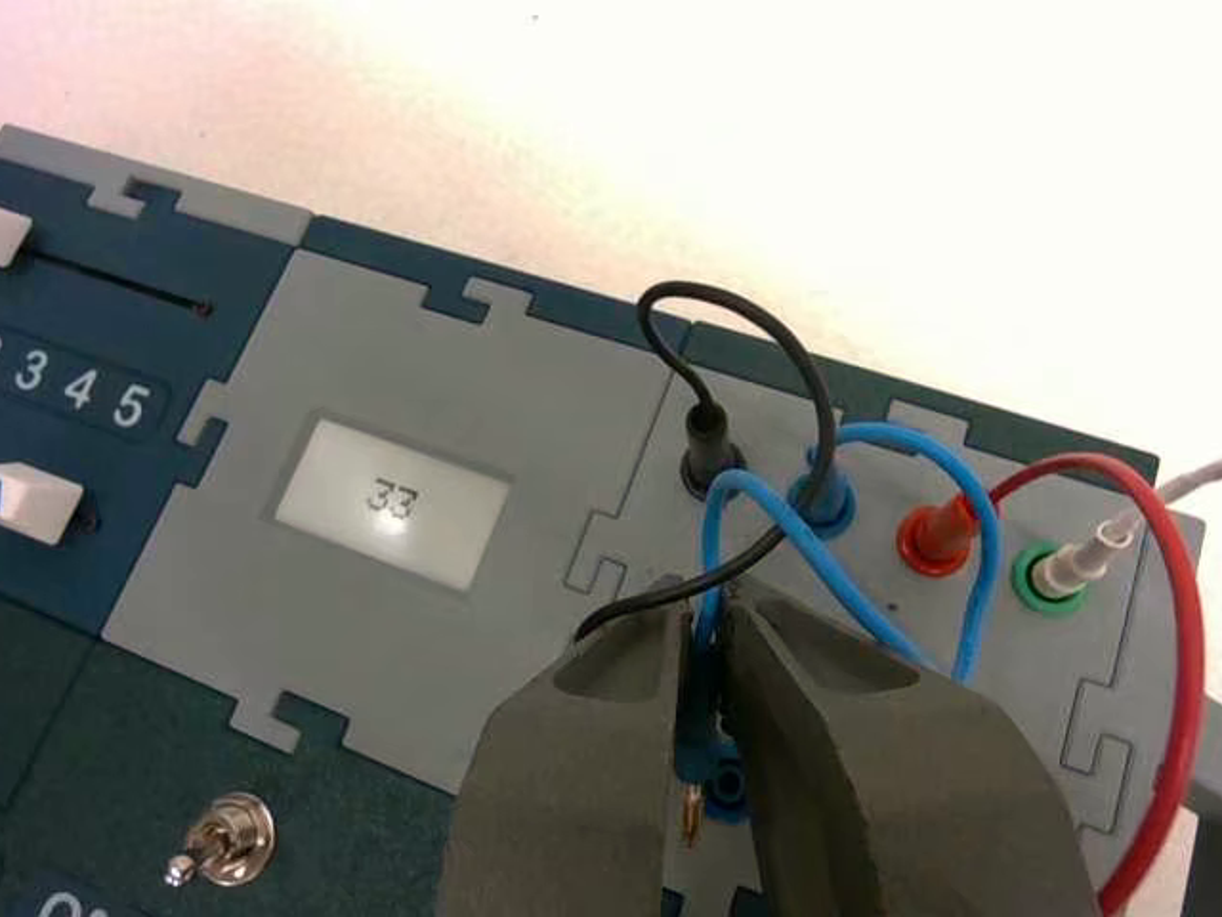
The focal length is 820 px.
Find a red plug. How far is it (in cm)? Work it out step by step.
Pixel: (938, 526)
Endpoints: (928, 506), (948, 574)
Apparent span = sqrt((948 - 928)**2 + (574 - 506)**2) = 71 px
Physical span ~ 1.4 cm
Distance from the camera = focal length * physical span / apparent span = 820 * 1.4 / 71 = 16.2 cm
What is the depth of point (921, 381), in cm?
26.6
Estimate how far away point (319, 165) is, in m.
0.317
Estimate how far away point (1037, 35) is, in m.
0.299
